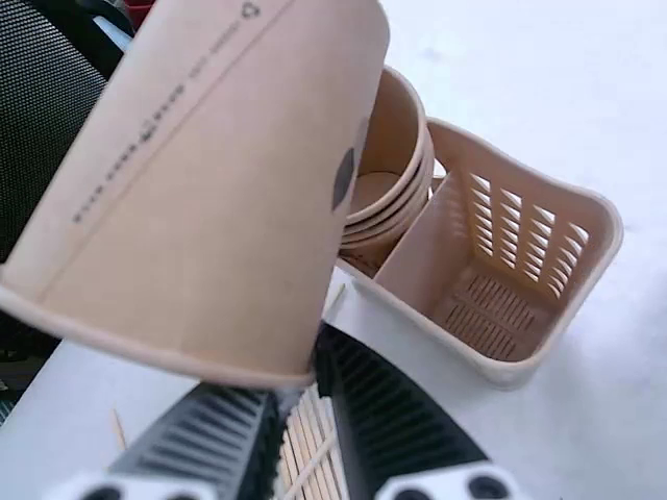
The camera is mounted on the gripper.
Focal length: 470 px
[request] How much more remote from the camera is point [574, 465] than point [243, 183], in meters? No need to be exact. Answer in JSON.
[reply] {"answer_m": 0.15}
